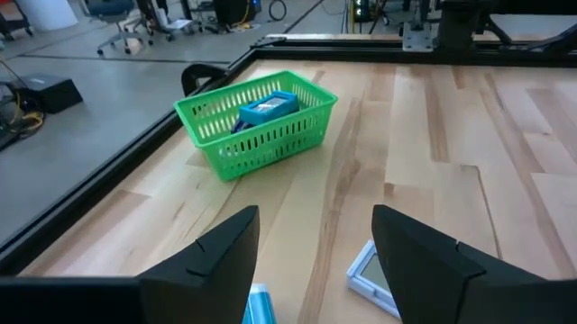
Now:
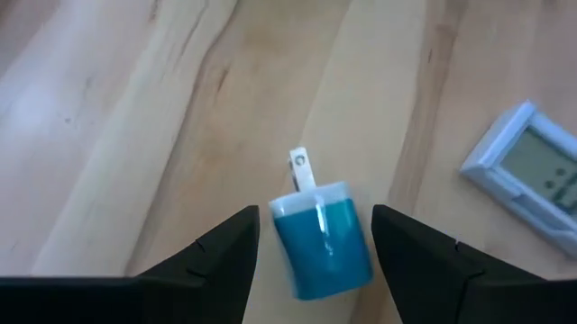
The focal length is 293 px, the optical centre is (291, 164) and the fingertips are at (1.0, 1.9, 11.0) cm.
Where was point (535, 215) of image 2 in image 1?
[388, 304]
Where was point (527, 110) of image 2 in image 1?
[369, 244]
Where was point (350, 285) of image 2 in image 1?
out of view
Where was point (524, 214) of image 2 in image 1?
[383, 305]
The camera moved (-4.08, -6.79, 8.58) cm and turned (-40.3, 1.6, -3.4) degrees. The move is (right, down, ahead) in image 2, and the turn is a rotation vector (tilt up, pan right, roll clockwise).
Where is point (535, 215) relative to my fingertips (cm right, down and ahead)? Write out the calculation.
Match in image 1: (388, 304)
Lens distortion: small
With the camera's turn undone = (388, 304) rotated by (40.3, -1.6, 3.4) degrees = (370, 92)
Disparity in x = 370 − 535 = -165 px
Pixels from centre = 370 − 291 = 79 px
Depth = (focal length × move right − pixels from centre × move ahead) ÷ disparity = (293 × (-4.08) − 79 × 8.58) ÷ (-165) = (-1195.44 − 677.82) ÷ (-165) = -1873.26 ÷ (-165) = 11.4 cm
Right of the camera = (x − centre x) × depth ÷ focal length = (535 − 291) × 11.4 ÷ 293 = 9.5 cm
Down from the camera = (y − centre y) × depth ÷ focal length = (215 − 164) × 11.4 ÷ 293 = 2.0 cm
From the fingertips = (right, down, depth) − fingertips = (9.5, 2.0, 11.4) − (1.0, 1.9, 11.0) = (8.5, 0.1, 0.4) cm
Is that point where the fingertips would close? no
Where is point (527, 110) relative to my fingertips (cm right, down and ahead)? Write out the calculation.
Match in image 1: (369, 244)
Lens distortion: small
With the camera's turn undone = (369, 244) rotated by (40.3, -1.6, 3.4) degrees = (366, 32)
Disparity in x = 366 − 527 = -161 px
Pixels from centre = 366 − 291 = 75 px
Depth = (focal length × move right − pixels from centre × move ahead) ÷ disparity = (293 × (-4.08) − 75 × 8.58) ÷ (-161) = (-1195.44 − 643.5) ÷ (-161) = -1838.94 ÷ (-161) = 11.4 cm
Right of the camera = (x − centre x) × depth ÷ focal length = (527 − 291) × 11.4 ÷ 293 = 9.2 cm
Down from the camera = (y − centre y) × depth ÷ focal length = (110 − 164) × 11.4 ÷ 293 = -2.1 cm
From the fingertips = (right, down, depth) − fingertips = (9.2, -2.1, 11.4) − (1.0, 1.9, 11.0) = (8.2, -4.0, 0.4) cm
Is that point where the fingertips would close? no
